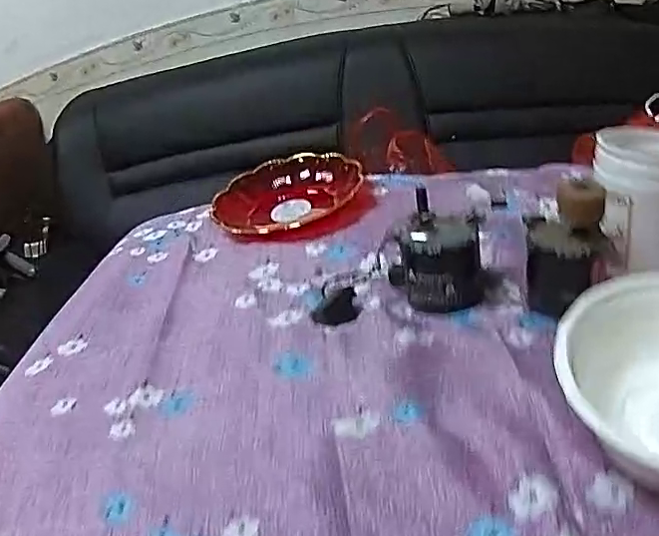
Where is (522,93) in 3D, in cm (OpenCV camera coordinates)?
(43.9, -44.1, 139.6)

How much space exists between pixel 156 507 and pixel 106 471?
55 millimetres

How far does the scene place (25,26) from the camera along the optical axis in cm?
166.4

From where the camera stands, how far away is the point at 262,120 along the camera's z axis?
4.872 ft

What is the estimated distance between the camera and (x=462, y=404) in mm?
341

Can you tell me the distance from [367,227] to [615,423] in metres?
0.336

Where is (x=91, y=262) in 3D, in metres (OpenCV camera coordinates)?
(-0.615, -0.045, 1.512)

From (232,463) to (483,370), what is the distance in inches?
6.38

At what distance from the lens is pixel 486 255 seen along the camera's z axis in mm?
503

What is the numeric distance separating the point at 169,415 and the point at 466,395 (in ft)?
0.644

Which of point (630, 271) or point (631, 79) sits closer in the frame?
point (630, 271)

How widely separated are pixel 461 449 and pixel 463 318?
5.37 inches

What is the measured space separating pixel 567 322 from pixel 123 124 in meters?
1.469

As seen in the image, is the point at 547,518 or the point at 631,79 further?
the point at 631,79

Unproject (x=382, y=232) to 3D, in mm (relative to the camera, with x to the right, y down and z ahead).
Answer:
(48, -34, 572)

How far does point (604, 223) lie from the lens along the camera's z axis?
425mm

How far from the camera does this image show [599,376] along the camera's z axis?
0.307 m

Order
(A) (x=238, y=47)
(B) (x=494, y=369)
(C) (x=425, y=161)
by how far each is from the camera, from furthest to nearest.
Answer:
1. (A) (x=238, y=47)
2. (C) (x=425, y=161)
3. (B) (x=494, y=369)

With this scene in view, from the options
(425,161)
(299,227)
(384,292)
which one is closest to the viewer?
(384,292)

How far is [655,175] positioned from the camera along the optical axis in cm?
38.9

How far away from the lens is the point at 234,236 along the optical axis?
2.093 ft

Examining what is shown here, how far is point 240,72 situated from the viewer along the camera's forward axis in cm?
150.3

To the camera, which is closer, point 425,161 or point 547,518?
point 547,518
